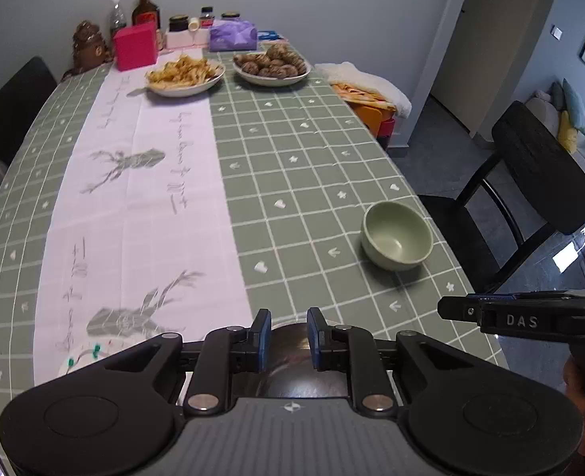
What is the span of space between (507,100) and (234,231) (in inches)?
97.46

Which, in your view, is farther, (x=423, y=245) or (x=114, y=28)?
(x=114, y=28)

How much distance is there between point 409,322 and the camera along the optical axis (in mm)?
334

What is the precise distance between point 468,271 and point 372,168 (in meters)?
0.535

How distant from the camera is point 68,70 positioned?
0.646 metres

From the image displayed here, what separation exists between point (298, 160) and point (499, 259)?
147.5cm

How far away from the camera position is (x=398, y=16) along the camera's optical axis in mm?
967

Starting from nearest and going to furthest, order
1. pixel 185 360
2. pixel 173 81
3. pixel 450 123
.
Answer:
pixel 185 360 → pixel 173 81 → pixel 450 123

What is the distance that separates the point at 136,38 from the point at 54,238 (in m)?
0.611

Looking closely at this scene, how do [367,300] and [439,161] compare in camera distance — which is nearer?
[367,300]

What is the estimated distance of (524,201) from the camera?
1750 millimetres

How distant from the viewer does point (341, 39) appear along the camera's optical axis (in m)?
1.020

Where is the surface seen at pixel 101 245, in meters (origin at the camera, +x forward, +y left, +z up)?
(0.343, 0.258, -0.009)

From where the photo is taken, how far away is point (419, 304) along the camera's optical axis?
349 millimetres

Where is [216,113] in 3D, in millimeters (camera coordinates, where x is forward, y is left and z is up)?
(541, 151, 248)

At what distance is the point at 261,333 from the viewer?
0.111 metres

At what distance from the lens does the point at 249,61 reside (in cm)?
58.8
